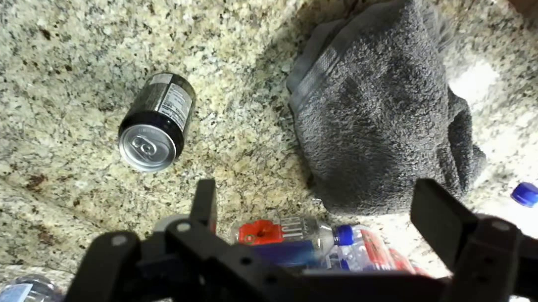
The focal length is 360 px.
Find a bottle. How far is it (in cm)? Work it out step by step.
Position in the image: (276, 237)
Edges: (240, 242), (351, 242)
Size in pixels = 351 - 240 = 111 px
Actual size ~ 16.3 cm
Distance = focal length * actual size / size in pixels = 360 * 16.3 / 111 = 52.9 cm
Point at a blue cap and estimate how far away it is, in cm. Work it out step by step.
Position in the image: (526, 194)
Edges: (519, 204), (534, 184)
Size in pixels = sqrt((534 - 519)**2 + (204 - 184)**2) = 25 px
Actual size ~ 3.3 cm
Distance = focal length * actual size / size in pixels = 360 * 3.3 / 25 = 47.5 cm
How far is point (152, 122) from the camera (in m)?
0.336
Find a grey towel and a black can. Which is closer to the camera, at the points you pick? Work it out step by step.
Grey towel: at (374, 112), depth ~ 37.2 cm
Black can: at (155, 121), depth ~ 33.8 cm
Compare the depths: 33.8 < 37.2
Answer: black can
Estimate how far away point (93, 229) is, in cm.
44.2
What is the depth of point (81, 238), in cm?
43.1
